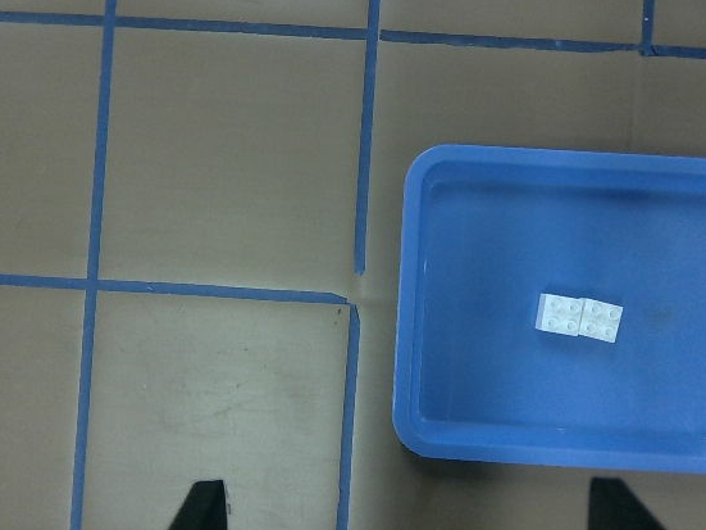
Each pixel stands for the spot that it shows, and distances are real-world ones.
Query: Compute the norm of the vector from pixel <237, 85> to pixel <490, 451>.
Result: about 15.5 in
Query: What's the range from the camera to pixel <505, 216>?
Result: about 20.9 in
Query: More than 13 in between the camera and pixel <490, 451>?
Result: yes
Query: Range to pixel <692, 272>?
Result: about 20.6 in
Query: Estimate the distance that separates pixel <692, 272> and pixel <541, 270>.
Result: about 5.3 in
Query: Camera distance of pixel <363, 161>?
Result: about 21.1 in
